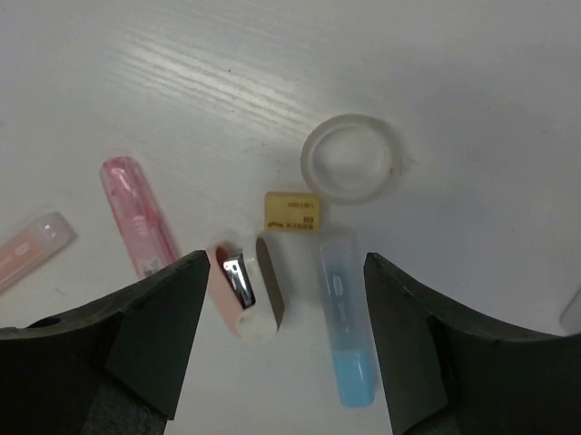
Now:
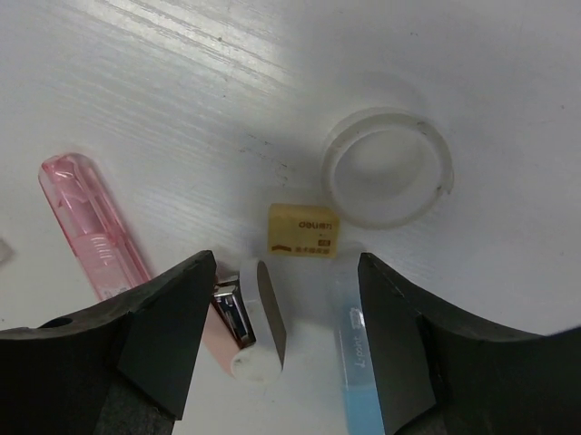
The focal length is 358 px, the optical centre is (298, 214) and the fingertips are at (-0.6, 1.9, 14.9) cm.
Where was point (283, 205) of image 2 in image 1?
[276, 192]
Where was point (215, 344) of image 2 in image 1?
[223, 304]
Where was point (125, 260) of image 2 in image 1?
[157, 237]
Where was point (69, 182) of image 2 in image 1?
[121, 177]
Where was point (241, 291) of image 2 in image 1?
[244, 262]
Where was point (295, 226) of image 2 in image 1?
[285, 206]
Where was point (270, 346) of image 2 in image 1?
[268, 309]
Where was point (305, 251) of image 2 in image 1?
[294, 227]
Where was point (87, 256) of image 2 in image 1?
[129, 234]
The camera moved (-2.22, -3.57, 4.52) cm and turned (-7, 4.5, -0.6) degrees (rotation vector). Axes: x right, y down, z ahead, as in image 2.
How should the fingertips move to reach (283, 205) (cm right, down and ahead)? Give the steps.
Same point in image 1: (276, 192)
Lens distortion: small
Without the rotation = (276, 192) rotated by (7, -4.5, 0.6) degrees = (247, 147)
Shift in y = 147 - 205 = -58 px
Pixels from centre = 147 - 214 = -67 px
Depth = (focal length · move down - pixels from centre · move ahead) / shift = (358 · (-3.57) - (-67) · 4.52) / (-58) = (-1278.06 - (-302.84)) / (-58) = -975.22 / (-58) = 16.8 cm
Right of the camera = (x - centre x) · depth / focal length = (283 - 298) · 16.8 / 358 = -0.7 cm
Down from the camera = (y - centre y) · depth / focal length = (205 - 214) · 16.8 / 358 = -0.4 cm
From the fingertips = (right, down, depth) - fingertips = (-0.7, -0.4, 16.8) - (-0.6, 1.9, 14.9) = (-0.1, -2.3, 1.9) cm
Between the fingers? no
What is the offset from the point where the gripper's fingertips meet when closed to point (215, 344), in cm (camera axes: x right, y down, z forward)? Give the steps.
Same point in image 1: (223, 304)
Lens distortion: small
Without the rotation = (223, 304) rotated by (7, -4.5, 0.6) degrees = (194, 259)
Shift in y = 259 - 344 = -85 px
Pixels from centre = 259 - 214 = 45 px
Depth = (focal length · move down - pixels from centre · move ahead) / shift = (358 · (-3.57) - 45 · 4.52) / (-85) = (-1278.06 - 203.4) / (-85) = -1481.46 / (-85) = 17.4 cm
Right of the camera = (x - centre x) · depth / focal length = (215 - 298) · 17.4 / 358 = -4.0 cm
Down from the camera = (y - centre y) · depth / focal length = (344 - 214) · 17.4 / 358 = 6.3 cm
From the fingertips = (right, down, depth) - fingertips = (-4.0, 6.3, 17.4) - (-0.6, 1.9, 14.9) = (-3.4, 4.4, 2.5) cm
Between the fingers? no
